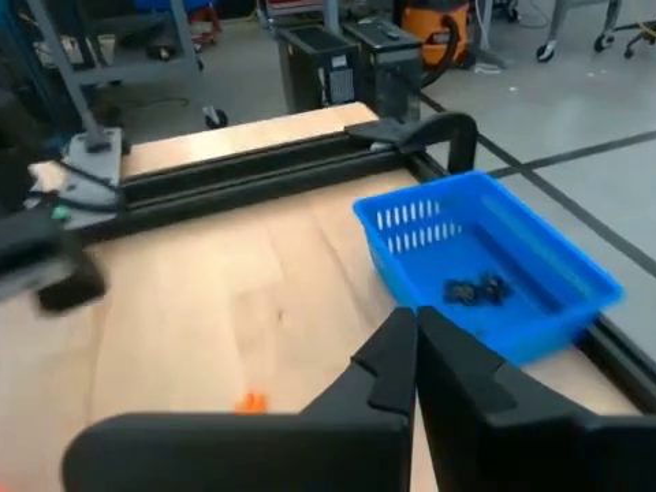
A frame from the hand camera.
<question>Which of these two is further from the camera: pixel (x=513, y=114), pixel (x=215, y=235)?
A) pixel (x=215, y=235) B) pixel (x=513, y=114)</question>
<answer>B</answer>
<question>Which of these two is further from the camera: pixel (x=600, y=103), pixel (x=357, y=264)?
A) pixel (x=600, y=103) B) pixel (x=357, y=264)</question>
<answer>A</answer>
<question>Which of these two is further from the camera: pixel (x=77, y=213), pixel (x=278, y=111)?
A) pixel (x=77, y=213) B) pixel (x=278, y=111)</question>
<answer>B</answer>
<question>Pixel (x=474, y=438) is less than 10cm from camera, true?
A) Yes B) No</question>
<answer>A</answer>
